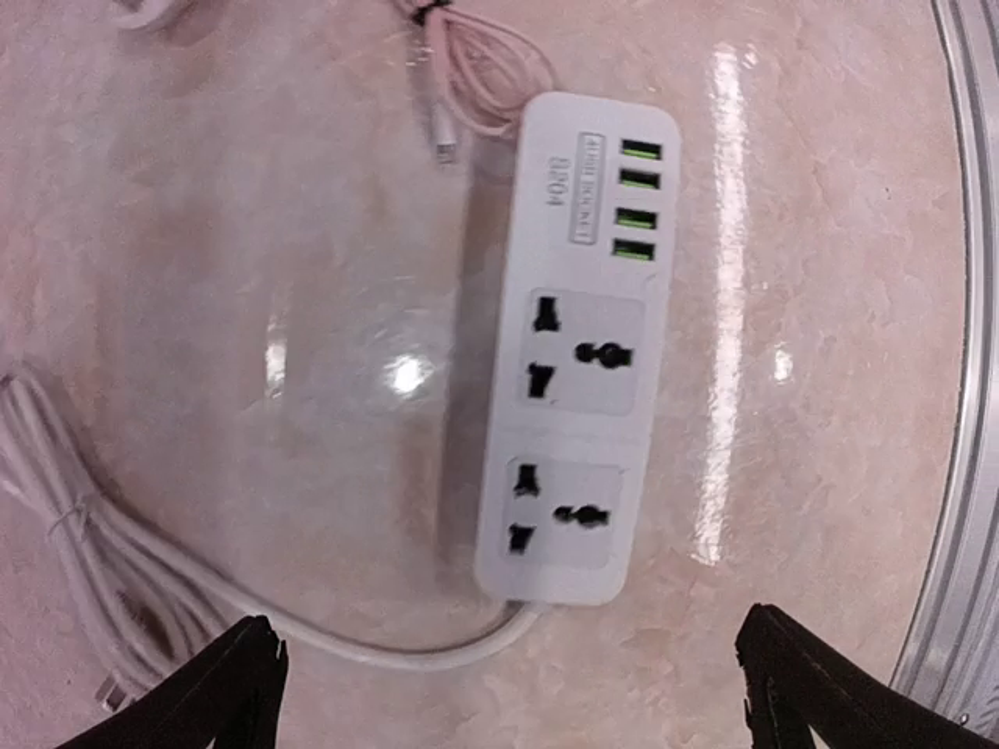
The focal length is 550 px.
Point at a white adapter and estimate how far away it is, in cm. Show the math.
Position in the image: (598, 159)
Endpoints: (499, 341), (659, 359)
Size in pixels = sqrt((659 - 499)**2 + (359 - 341)**2) = 161 px
Physical size ~ 4.8 cm
Distance from the camera = focal length * physical size / size in pixels = 550 * 4.8 / 161 = 16.4 cm
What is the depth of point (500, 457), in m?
0.163
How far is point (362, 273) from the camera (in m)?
0.187
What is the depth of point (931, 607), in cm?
19.8
